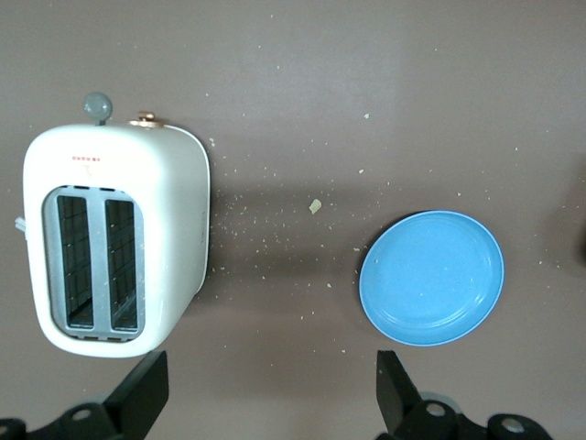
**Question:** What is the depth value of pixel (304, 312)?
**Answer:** 20.2 in

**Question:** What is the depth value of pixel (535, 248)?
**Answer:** 19.5 in

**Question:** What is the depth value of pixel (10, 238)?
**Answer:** 18.9 in

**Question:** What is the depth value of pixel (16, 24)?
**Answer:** 16.2 in

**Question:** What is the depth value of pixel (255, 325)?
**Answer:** 20.3 in

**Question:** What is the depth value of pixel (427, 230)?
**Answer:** 18.9 in

